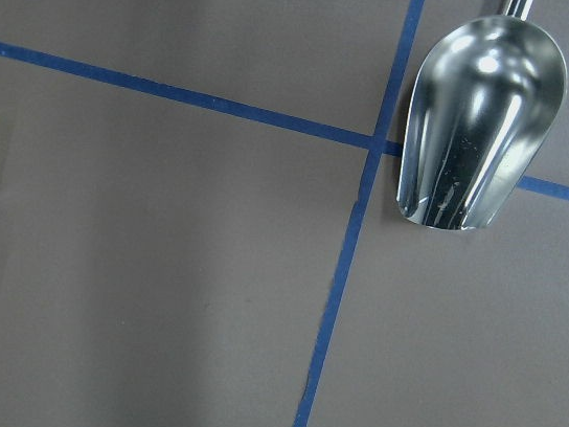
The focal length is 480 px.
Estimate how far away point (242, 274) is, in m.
0.368
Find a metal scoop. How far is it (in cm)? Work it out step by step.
Location: (488, 90)
Edges: (425, 57), (553, 121)
Span in the image = √((553 − 425)² + (121 − 57)²) = 143 px
Actual span ≈ 9.6 cm
Depth = focal length × actual span / span in the image = 480 × 9.6 / 143 = 32.2 cm
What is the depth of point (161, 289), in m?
0.370
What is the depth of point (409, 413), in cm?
37.0
